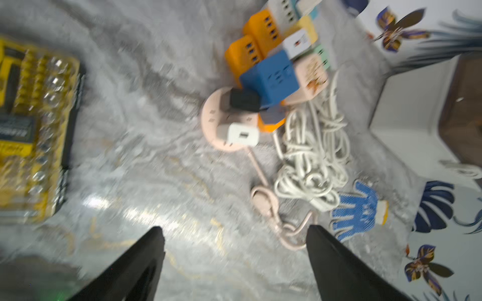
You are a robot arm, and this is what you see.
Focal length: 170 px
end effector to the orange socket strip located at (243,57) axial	25.7cm
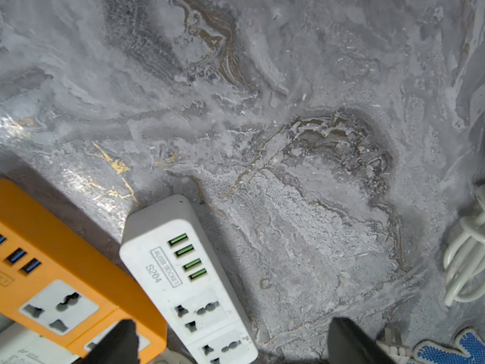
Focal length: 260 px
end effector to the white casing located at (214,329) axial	8.0cm
